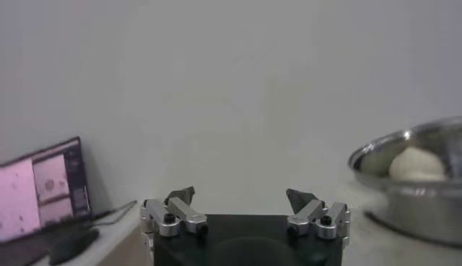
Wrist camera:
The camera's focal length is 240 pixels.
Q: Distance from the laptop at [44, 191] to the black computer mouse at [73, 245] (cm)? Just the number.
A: 36.6
